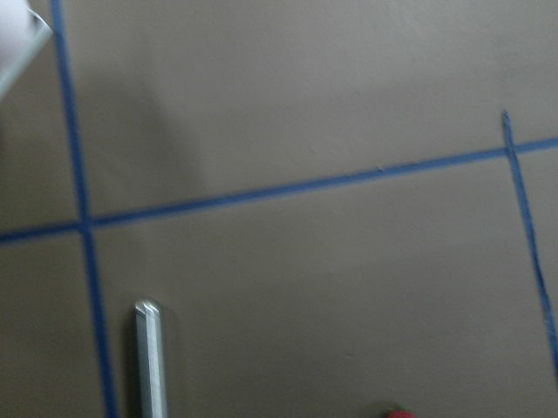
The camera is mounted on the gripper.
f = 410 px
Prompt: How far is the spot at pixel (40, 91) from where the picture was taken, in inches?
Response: It's about 13.9 in away.

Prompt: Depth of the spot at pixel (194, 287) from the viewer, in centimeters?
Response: 35.0 cm, roughly.

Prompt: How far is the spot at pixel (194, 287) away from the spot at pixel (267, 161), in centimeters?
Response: Best guess: 12.9 cm.

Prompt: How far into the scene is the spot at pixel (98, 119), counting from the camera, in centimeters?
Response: 35.5 cm from the camera.

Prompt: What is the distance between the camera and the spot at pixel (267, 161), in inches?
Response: About 14.5 in from the camera.

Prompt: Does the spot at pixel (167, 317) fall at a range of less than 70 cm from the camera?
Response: yes

